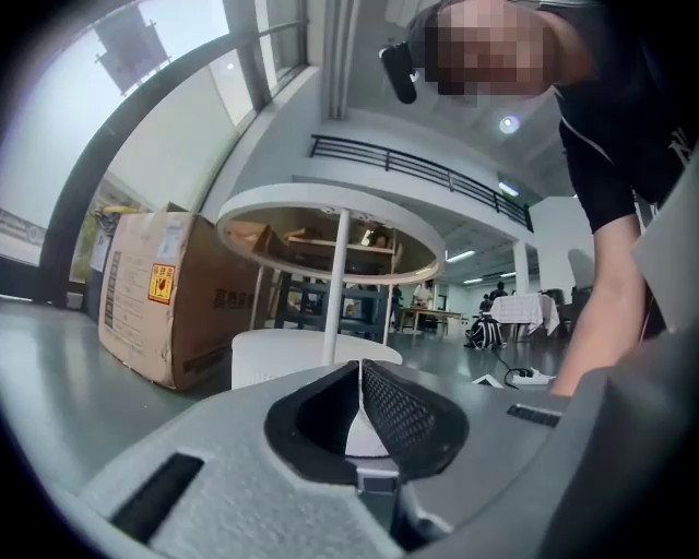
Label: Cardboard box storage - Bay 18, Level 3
(1) For this image, is the desk leg at (x=336, y=283) less than 0.13 meters away from the camera? True or false?
Solution: False.
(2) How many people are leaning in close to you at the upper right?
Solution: Just one
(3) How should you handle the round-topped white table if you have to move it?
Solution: Keep it upright and move it slowly so that it doesn't tip over.
(4) If I'm looking through this camera, how far away is the surface at (x=253, y=334) (meters)? Roughly is fine.
Solution: 0.4 meters or so.
(5) the depth at the surface at (x=264, y=158) (meters)? Roughly is fine.
Solution: I'd estimate 1.6 meters.
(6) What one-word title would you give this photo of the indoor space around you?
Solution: Workspace
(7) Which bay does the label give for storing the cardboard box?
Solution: The label says it goes in Bay 18.
(8) How far does the camera sit from the surface at (x=427, y=199) (meters)? Roughly is fine.
Solution: Roughly 2.8 meters from the viewpoint.
